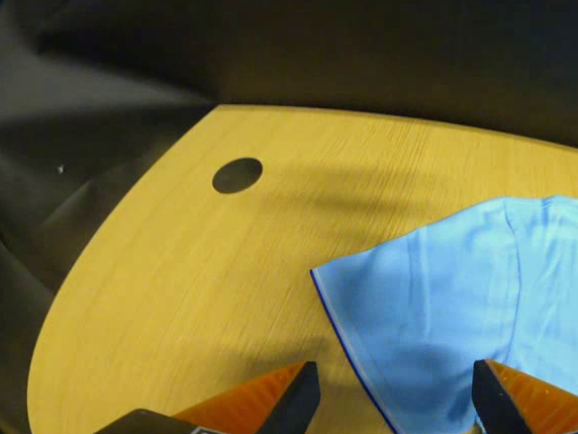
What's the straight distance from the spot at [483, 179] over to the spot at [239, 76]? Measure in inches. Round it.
Roughly 11 in.
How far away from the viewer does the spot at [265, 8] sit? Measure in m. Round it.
Its depth is about 0.21 m.
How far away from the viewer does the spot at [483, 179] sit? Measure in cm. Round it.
It's about 23 cm away.
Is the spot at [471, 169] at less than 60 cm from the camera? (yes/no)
yes
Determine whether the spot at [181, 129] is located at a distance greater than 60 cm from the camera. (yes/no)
no
